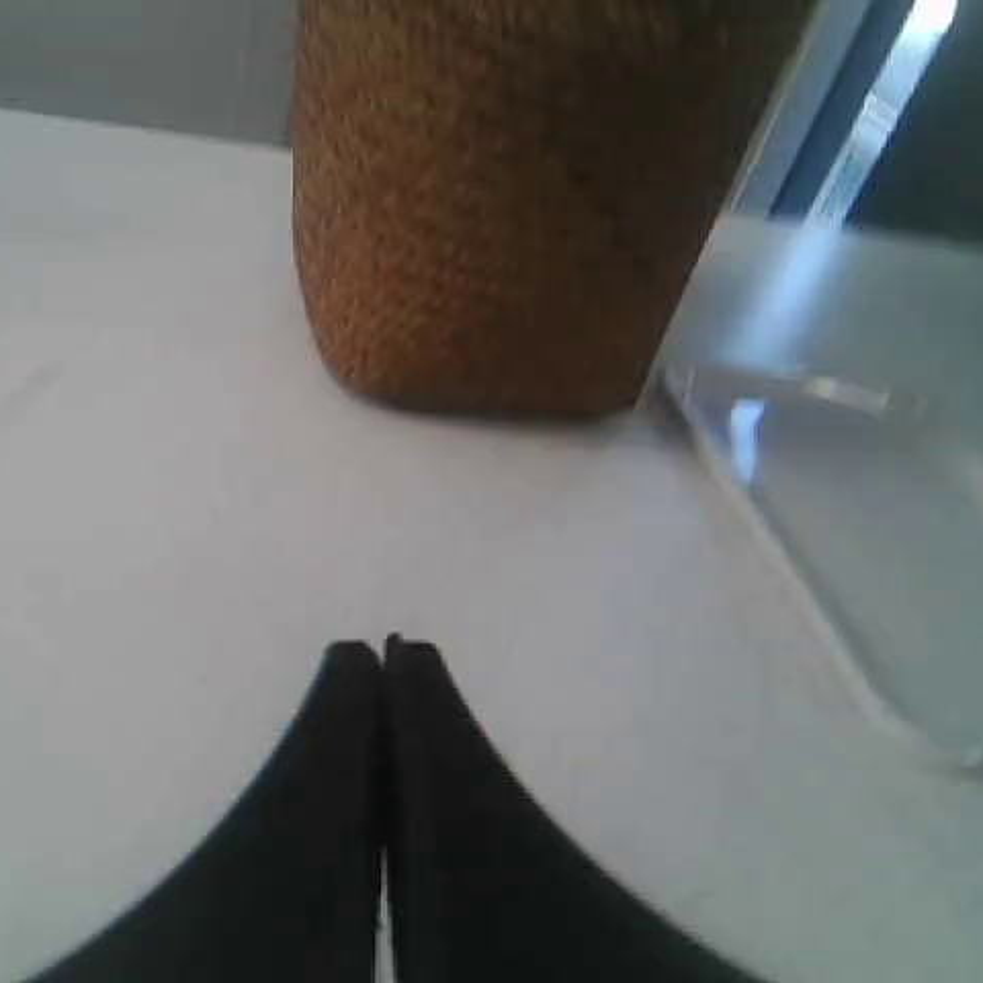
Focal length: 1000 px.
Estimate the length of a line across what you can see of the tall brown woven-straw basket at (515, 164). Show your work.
True size ~ 18.5 cm
Opposite edges: (295, 207), (719, 207)
Apparent size = 719 - 295 = 424 px
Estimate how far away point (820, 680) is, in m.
0.375
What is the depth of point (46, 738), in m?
0.275
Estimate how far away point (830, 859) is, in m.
0.305
